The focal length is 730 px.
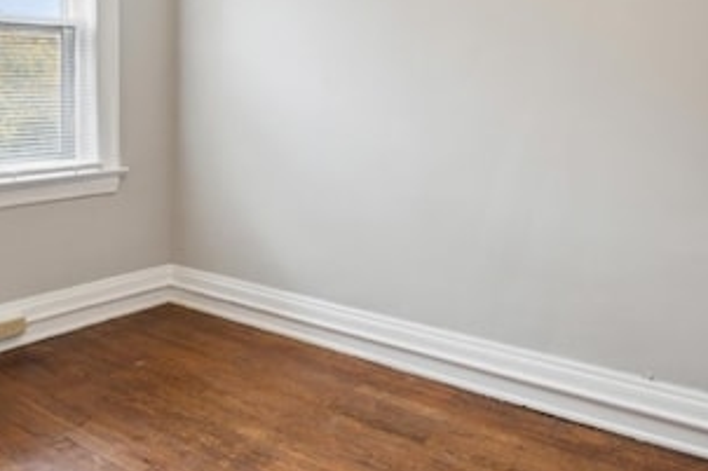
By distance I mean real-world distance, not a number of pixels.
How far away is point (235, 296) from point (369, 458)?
1.51 metres

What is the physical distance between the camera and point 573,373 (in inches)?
105

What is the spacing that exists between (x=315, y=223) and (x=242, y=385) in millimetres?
802

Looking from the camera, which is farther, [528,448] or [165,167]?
[165,167]

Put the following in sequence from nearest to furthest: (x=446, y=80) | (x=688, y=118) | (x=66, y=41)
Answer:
1. (x=688, y=118)
2. (x=446, y=80)
3. (x=66, y=41)

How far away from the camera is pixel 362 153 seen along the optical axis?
10.4 ft

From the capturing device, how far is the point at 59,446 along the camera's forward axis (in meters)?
2.52

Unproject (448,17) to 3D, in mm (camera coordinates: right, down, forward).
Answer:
(376, -865, 2784)

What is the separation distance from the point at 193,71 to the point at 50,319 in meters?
1.40

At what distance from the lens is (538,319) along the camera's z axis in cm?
275

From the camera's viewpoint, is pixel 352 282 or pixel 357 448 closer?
pixel 357 448

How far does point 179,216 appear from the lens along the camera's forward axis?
400 centimetres

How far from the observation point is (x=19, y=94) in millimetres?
3316

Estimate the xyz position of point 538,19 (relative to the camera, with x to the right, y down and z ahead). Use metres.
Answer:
(0.67, -0.79, 2.55)

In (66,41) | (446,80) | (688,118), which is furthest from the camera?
(66,41)

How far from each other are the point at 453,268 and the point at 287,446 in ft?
3.09

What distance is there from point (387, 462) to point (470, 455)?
10.6 inches

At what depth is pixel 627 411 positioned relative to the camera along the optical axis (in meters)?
2.56

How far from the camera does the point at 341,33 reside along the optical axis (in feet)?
10.3

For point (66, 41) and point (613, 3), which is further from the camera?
point (66, 41)

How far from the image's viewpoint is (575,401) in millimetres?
2677

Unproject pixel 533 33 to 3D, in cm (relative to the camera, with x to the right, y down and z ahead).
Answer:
(66, -74, 257)

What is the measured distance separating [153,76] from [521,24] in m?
2.07
